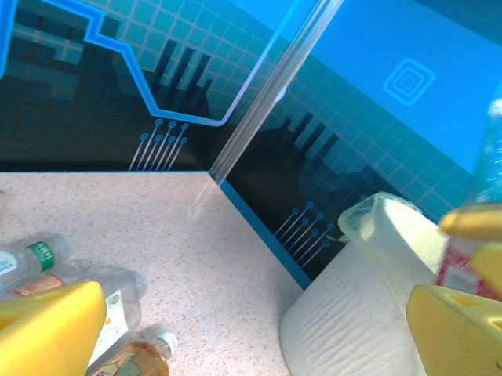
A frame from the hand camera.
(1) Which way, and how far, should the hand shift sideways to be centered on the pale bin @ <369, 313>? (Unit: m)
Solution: 0.153 meters right
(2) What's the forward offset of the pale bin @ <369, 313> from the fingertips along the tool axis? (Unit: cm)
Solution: 22.0 centimeters
